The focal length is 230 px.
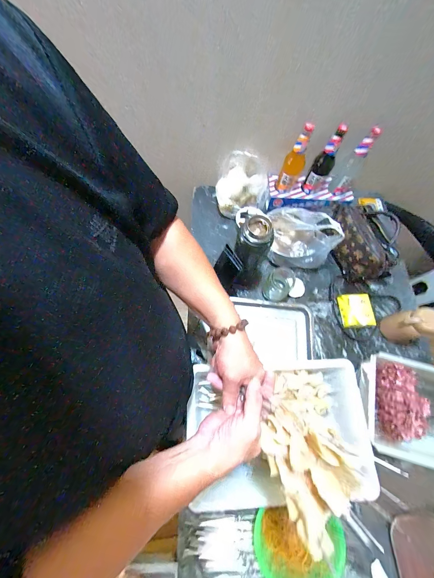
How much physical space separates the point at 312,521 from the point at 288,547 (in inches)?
14.48

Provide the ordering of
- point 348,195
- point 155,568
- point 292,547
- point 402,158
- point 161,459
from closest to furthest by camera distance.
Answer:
point 161,459 → point 292,547 → point 155,568 → point 402,158 → point 348,195

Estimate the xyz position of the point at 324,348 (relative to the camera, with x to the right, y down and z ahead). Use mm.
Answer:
(321, 178, 693)

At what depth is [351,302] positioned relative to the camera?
69.3 cm

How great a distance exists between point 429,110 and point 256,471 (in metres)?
0.91

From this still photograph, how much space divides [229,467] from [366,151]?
2.721 ft

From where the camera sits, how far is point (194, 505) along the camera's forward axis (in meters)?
0.46

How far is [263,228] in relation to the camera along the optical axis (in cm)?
53.4

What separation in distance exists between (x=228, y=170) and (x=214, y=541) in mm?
1027

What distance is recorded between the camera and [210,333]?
1.279 ft

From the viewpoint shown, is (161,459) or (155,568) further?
(155,568)

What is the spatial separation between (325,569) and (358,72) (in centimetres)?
95.3

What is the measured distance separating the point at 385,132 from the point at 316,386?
2.209 feet

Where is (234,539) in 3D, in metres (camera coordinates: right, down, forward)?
(0.041, 0.572, 0.528)

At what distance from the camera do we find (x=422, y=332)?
0.59 m

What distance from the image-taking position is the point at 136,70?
58.9 cm

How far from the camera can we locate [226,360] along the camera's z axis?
14.31 inches

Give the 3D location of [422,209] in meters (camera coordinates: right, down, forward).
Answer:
(0.707, -0.274, 0.795)

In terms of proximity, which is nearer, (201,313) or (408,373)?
(201,313)

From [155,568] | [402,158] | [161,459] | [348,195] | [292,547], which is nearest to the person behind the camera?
[161,459]

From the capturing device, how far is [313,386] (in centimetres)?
57.1

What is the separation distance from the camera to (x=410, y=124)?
0.56m

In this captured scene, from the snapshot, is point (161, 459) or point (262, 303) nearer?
point (161, 459)
